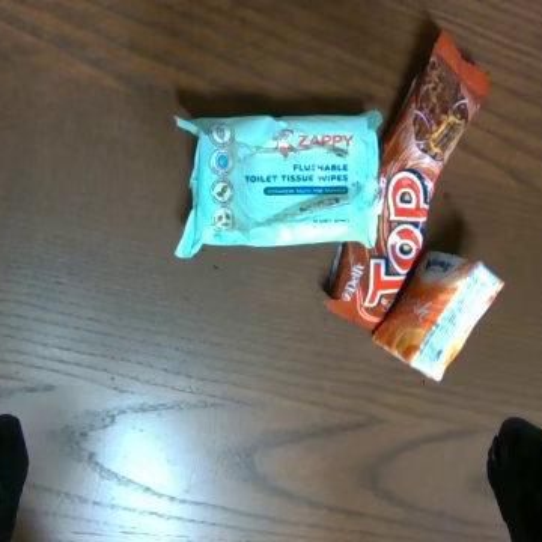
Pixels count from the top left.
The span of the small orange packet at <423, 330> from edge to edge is 45 millimeters.
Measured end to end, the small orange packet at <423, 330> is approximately 70 millimeters.
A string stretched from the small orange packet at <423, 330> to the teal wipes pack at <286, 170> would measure 122 millimeters.
